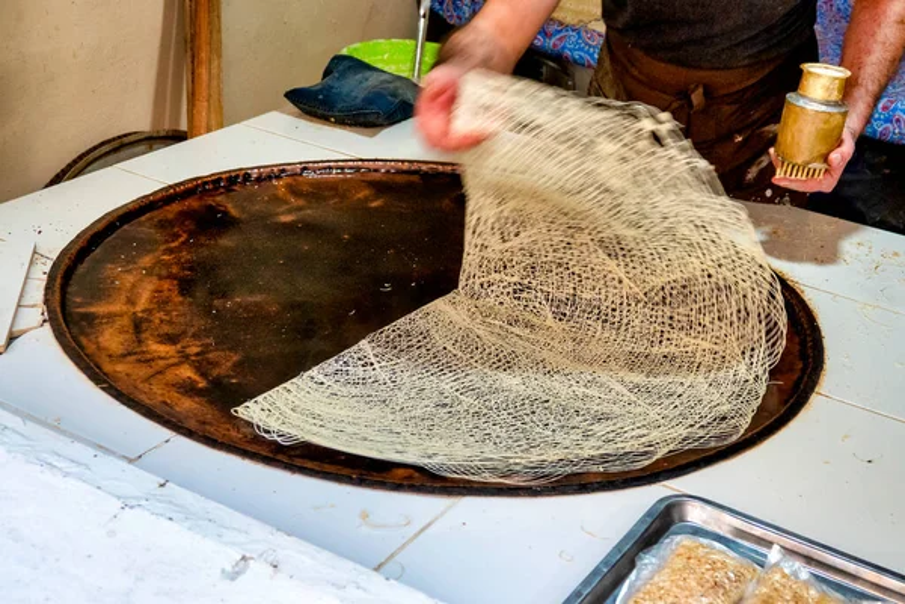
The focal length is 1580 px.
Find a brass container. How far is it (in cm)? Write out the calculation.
Pixel: (812, 121)
Endpoints: (795, 177), (830, 65)
Size in the image = √((830 − 795)² + (177 − 65)²) = 117 px
Real size ≈ 11.4 cm
Distance from the camera = focal length × real size ÷ size in the image = 1580 × 11.4 ÷ 117 = 153.9 cm
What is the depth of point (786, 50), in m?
1.88
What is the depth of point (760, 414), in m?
1.43
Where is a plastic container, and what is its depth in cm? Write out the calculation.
Pixel: (394, 55)
Endpoints: (341, 50), (436, 59)
Size in the image = √((436 − 341)² + (59 − 50)²) = 95 px
Real size ≈ 15.3 cm
Distance from the camera = focal length × real size ÷ size in the image = 1580 × 15.3 ÷ 95 = 254.5 cm
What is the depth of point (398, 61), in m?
2.54
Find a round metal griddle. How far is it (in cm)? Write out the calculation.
Pixel: (300, 307)
Endpoints: (53, 271), (813, 379)
Size in the image = √((813 − 53)² + (379 − 271)²) = 768 px
Real size ≈ 75.4 cm
Distance from the camera = focal length × real size ÷ size in the image = 1580 × 75.4 ÷ 768 = 155.1 cm
